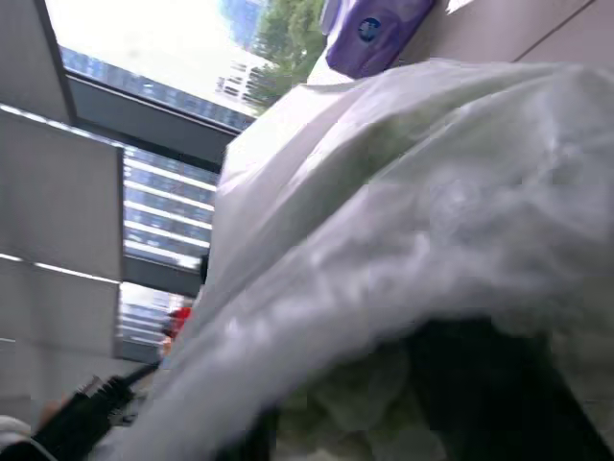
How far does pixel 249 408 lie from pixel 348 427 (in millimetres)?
23

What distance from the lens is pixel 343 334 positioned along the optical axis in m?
0.07

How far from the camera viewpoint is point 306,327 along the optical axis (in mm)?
66

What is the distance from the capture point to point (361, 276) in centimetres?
6.7

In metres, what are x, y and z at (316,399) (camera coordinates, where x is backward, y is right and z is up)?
(-0.074, 0.003, -0.033)

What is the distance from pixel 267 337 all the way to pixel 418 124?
0.05m

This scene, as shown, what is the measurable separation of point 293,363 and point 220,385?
1.3cm

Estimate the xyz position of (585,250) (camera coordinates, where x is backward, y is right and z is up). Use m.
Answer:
(-0.064, 0.048, -0.003)

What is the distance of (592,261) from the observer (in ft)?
0.21

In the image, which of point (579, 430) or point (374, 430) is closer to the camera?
point (579, 430)

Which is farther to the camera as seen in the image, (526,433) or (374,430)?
(374,430)

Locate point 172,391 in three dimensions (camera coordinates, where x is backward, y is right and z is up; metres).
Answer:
(-0.068, -0.023, -0.029)

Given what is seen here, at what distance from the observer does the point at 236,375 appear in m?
0.07

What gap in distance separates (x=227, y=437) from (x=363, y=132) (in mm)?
61

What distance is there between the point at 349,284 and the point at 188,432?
3.6cm

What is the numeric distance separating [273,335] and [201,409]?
0.02 metres

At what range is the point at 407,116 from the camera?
0.08m

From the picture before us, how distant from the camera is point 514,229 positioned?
6.6cm

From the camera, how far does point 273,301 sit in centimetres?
7.2

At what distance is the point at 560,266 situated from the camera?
6.5 cm
